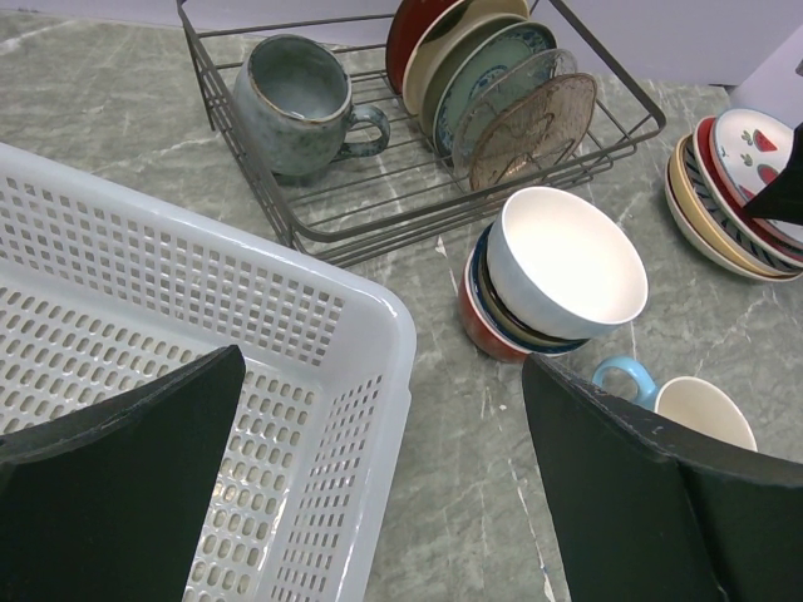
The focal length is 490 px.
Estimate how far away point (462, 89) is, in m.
0.457
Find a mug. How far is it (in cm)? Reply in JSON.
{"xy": [686, 400], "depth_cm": 36.7}
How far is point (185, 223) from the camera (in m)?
0.296
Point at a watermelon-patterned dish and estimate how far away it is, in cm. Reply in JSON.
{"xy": [750, 143], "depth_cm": 60.2}
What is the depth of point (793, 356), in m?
0.547
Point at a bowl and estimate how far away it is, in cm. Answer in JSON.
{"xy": [567, 270], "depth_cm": 37.1}
